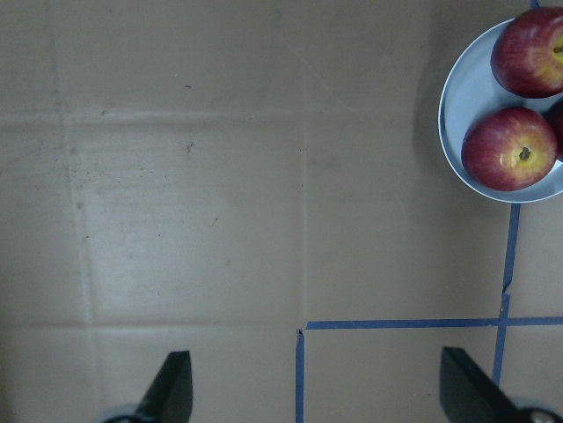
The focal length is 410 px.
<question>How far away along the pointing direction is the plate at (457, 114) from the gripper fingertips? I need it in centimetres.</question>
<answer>27.1 centimetres or so.</answer>
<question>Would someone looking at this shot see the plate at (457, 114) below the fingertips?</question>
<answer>No.</answer>
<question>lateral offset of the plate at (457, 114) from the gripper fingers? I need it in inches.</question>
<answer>Just about 6.6 inches to the right.</answer>
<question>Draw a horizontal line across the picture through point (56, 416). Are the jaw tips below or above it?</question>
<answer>The jaw tips appear above point (56, 416) in the picture.</answer>
